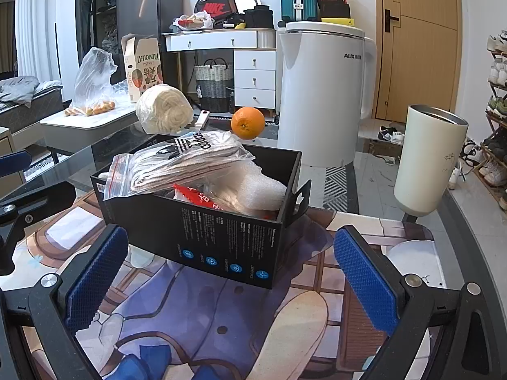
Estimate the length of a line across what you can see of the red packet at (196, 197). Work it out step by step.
Actual span ~ 3.5 cm
Edges: (174, 189), (217, 205)
Span in pixels = sqrt((217 - 174)**2 + (205 - 189)**2) = 46 px
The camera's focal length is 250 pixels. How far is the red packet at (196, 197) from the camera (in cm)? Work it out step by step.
Distance = focal length * actual span / span in pixels = 250 * 3.5 / 46 = 19.0 cm
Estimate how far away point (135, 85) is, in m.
1.159
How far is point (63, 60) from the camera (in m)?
2.558
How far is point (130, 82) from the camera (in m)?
1.159
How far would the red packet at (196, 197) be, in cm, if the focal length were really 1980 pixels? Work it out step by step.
Distance = focal length * actual span / span in pixels = 1980 * 3.5 / 46 = 150.7 cm
